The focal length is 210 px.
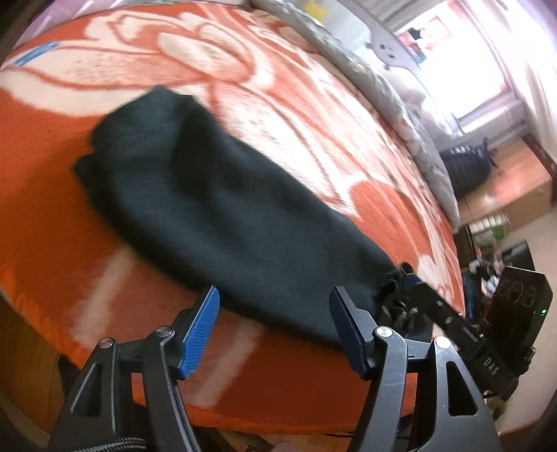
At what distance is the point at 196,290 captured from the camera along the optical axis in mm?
147

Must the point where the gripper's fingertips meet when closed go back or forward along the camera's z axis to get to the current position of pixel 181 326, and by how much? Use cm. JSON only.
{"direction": "back", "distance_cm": 5.7}

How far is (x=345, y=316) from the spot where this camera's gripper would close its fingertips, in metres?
0.055

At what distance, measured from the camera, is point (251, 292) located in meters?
0.157

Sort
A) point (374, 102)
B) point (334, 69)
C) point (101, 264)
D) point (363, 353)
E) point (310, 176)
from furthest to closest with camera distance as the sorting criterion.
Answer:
point (374, 102) → point (334, 69) → point (310, 176) → point (101, 264) → point (363, 353)

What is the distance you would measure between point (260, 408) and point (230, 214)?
174 millimetres

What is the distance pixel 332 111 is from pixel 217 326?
0.538 m

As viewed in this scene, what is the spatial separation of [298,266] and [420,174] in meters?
1.133

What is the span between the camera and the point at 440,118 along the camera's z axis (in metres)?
1.185

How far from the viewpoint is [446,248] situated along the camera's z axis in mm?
791

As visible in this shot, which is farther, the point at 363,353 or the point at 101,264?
the point at 101,264

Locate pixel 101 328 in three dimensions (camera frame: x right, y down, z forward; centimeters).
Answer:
(-11.9, 6.5, 10.1)

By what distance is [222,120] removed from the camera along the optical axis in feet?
0.789

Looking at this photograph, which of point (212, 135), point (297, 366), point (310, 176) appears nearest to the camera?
point (212, 135)

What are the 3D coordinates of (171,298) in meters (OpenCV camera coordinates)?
(-0.074, 0.046, 0.138)

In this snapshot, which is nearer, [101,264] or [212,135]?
[101,264]

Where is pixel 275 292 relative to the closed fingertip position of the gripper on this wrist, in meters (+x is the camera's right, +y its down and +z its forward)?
(0.002, 0.013, 0.039)

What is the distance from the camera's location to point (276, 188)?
0.650ft

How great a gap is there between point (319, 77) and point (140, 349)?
767 millimetres

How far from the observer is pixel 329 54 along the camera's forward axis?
67.9 centimetres

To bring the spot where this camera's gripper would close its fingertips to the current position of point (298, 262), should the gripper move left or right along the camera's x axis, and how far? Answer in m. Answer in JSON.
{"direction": "right", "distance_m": 0.023}

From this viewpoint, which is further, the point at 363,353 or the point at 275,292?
the point at 275,292

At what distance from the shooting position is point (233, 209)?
167mm

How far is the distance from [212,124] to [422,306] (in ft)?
0.743

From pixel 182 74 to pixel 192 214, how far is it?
0.246 meters

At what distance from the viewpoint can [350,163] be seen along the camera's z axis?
1.327ft

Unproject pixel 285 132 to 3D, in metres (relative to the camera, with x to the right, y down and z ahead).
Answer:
(0.019, -0.161, 0.311)
